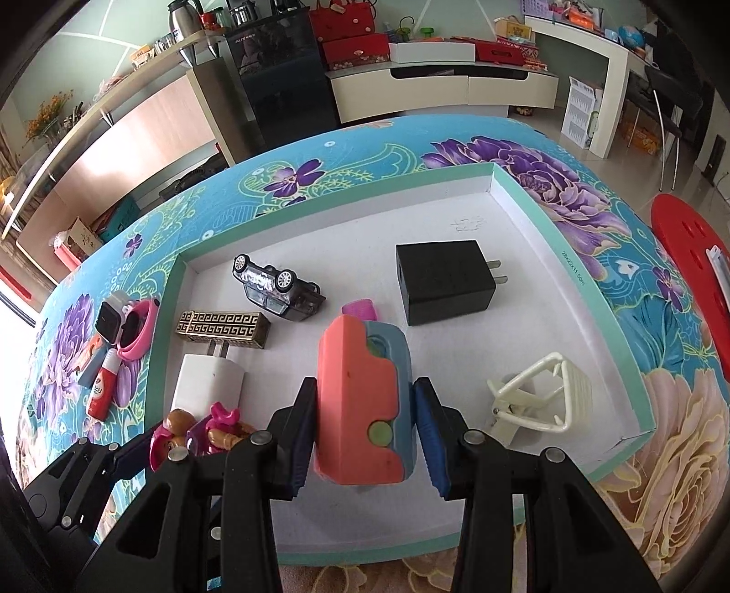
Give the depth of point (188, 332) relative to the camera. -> 175 mm
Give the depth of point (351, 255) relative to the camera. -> 200 mm
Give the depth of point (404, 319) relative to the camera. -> 167 mm
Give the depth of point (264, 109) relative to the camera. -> 856 mm
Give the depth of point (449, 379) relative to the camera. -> 145 mm
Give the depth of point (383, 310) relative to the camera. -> 173 mm
